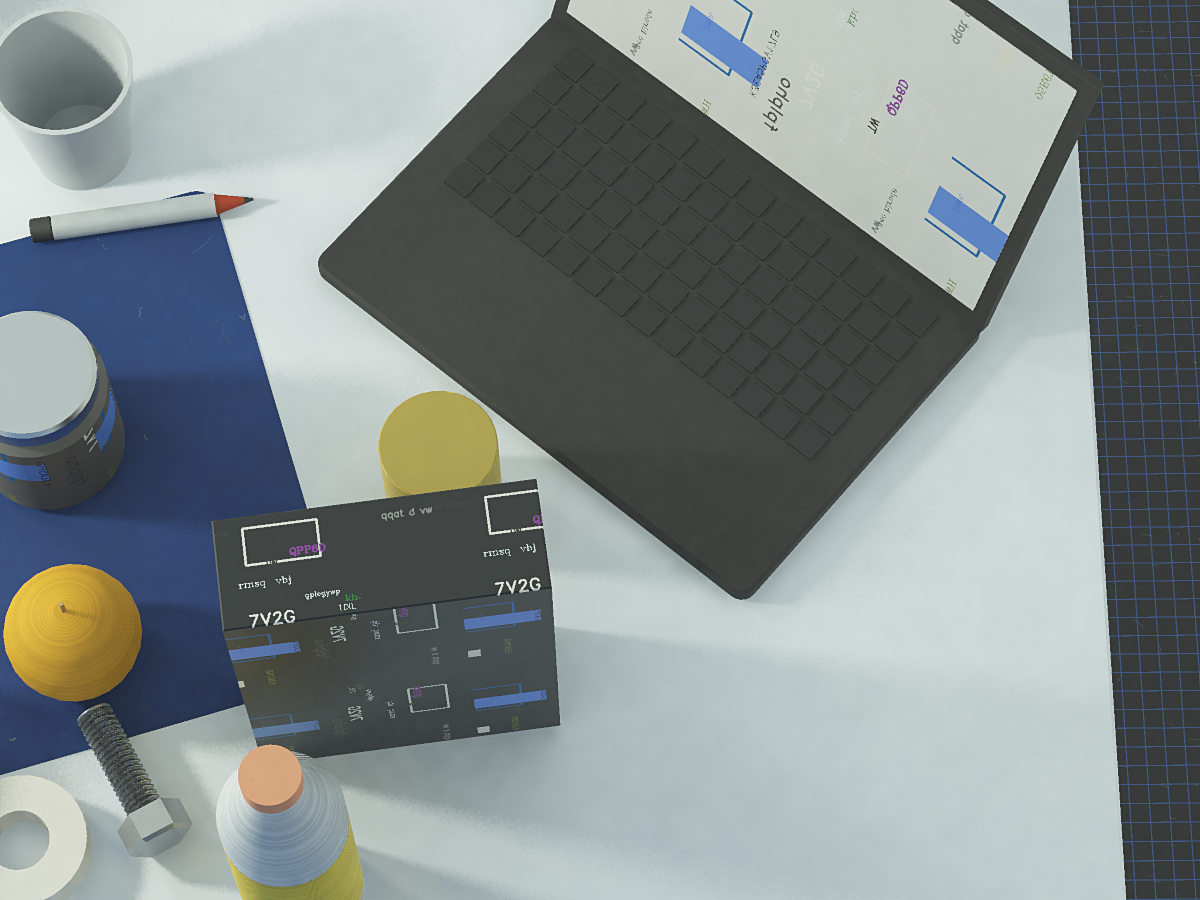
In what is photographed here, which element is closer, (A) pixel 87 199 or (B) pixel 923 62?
(B) pixel 923 62

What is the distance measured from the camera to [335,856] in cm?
179.4

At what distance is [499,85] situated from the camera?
6.838 feet

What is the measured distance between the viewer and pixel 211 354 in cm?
203.3

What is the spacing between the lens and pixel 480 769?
6.361 ft

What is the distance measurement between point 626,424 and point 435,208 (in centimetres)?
16.9

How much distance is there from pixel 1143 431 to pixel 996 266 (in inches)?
27.87

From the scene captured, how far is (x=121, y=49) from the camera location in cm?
201.6

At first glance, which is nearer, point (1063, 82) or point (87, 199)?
point (1063, 82)

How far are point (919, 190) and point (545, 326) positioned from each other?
0.713 feet

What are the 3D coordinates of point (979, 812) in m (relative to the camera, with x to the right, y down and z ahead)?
(0.198, 0.189, 1.927)

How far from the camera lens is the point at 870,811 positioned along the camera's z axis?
1.928 meters

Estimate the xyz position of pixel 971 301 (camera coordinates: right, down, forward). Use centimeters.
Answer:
(20.3, -8.1, 201.4)

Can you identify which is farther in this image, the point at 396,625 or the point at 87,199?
the point at 87,199

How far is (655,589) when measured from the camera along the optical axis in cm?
197.7

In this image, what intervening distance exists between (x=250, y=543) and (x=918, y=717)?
0.392 meters

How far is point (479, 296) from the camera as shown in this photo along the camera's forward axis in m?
2.033
